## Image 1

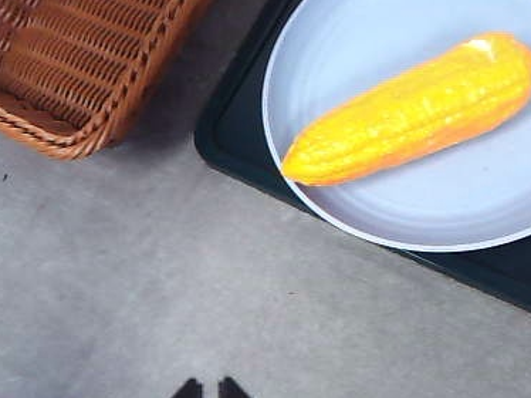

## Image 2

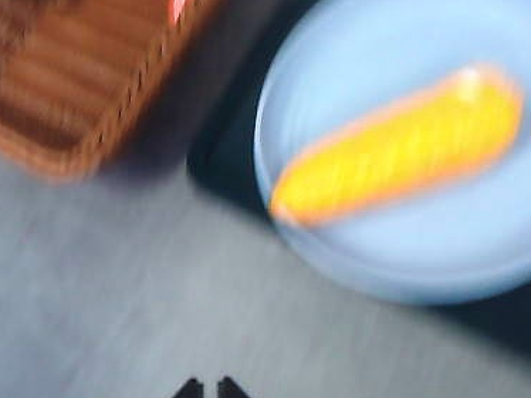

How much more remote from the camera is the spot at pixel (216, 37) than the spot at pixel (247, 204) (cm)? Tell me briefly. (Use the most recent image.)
I'd say 6.8cm.
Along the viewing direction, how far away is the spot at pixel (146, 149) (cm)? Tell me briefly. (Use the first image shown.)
I'd say 43.1cm.
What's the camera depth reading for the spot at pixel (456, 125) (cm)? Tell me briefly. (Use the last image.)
About 34.4cm from the camera.
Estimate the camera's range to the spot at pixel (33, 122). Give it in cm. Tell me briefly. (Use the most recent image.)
I'd say 45.6cm.
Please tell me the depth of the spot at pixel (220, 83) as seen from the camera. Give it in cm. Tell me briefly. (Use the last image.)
Its depth is about 45.0cm.
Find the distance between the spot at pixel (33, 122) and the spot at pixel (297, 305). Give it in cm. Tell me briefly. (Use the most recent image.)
Around 23.5cm, point to point.
